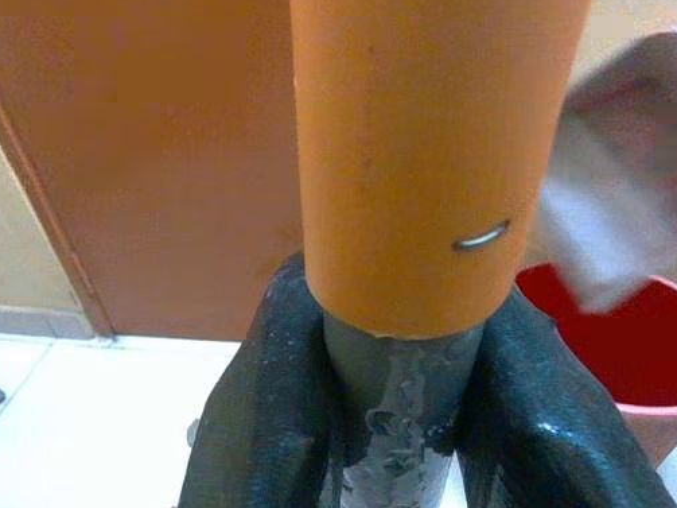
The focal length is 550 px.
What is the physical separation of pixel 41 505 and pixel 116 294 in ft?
1.22

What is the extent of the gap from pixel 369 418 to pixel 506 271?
1.02 inches

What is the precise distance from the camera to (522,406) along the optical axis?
60 millimetres

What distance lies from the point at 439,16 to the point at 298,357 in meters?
0.04

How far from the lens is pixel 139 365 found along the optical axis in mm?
1067

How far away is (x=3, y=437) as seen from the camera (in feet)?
3.19

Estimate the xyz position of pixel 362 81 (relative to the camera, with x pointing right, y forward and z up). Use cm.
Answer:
(0.2, 5.5, 1.7)

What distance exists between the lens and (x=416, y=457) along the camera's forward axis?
0.07 metres

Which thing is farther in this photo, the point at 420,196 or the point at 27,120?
the point at 27,120

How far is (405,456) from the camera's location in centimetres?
7.5

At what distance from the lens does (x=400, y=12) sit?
1.95 inches

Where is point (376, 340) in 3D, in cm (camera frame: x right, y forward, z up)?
(0.4, 6.1, -1.0)

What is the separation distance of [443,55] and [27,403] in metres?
1.18

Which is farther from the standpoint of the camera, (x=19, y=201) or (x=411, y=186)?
(x=19, y=201)

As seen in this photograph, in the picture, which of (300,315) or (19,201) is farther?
(19,201)

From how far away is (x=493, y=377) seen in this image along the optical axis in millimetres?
65

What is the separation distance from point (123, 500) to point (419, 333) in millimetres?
955

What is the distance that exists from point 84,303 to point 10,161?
308 mm

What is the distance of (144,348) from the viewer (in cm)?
109.9

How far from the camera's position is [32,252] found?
103.0cm

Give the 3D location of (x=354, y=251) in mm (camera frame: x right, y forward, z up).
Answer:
(2, 58, 0)
